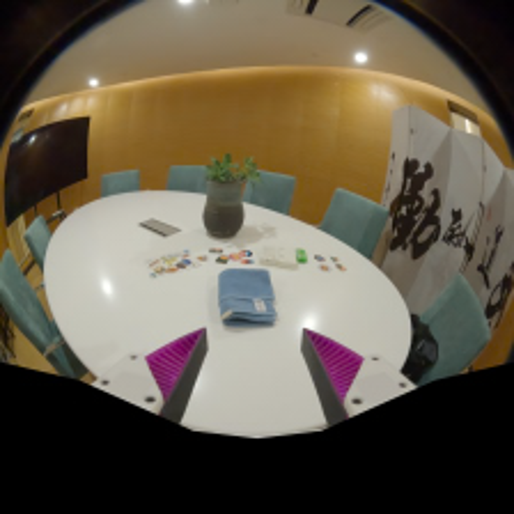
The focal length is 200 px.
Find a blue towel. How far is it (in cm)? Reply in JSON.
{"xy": [246, 297], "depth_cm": 58.4}
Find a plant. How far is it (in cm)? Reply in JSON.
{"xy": [226, 170], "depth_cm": 80.3}
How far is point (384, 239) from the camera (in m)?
1.40
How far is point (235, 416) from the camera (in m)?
0.31
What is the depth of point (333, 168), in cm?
244.2
